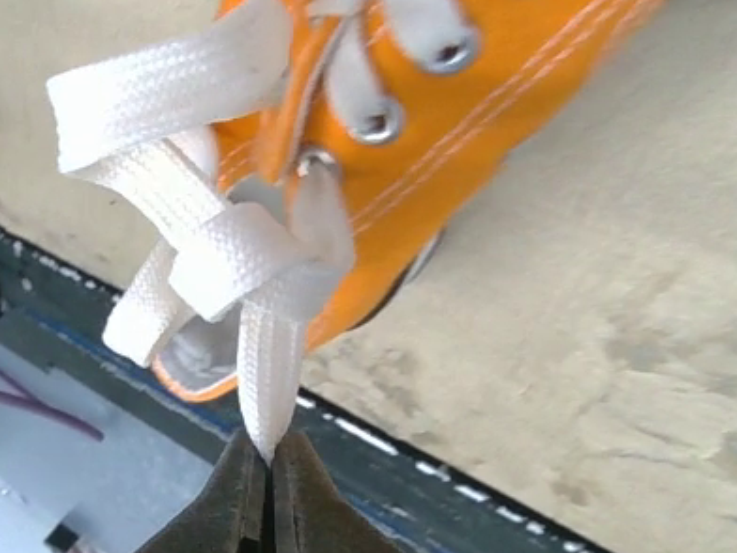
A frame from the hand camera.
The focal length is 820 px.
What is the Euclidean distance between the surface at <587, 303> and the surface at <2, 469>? 759 mm
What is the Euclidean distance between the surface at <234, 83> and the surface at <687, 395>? 162 mm
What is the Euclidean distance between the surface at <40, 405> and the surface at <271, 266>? 490 mm
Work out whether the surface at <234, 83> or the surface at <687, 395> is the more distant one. the surface at <687, 395>
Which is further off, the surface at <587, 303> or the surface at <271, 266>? the surface at <587, 303>
